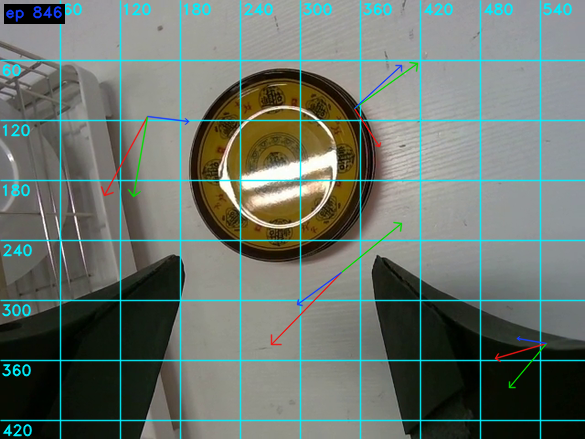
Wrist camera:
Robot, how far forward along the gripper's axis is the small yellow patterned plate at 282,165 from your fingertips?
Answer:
The small yellow patterned plate at 282,165: 14.3 cm.
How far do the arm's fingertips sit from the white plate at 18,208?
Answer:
roughly 28.2 cm
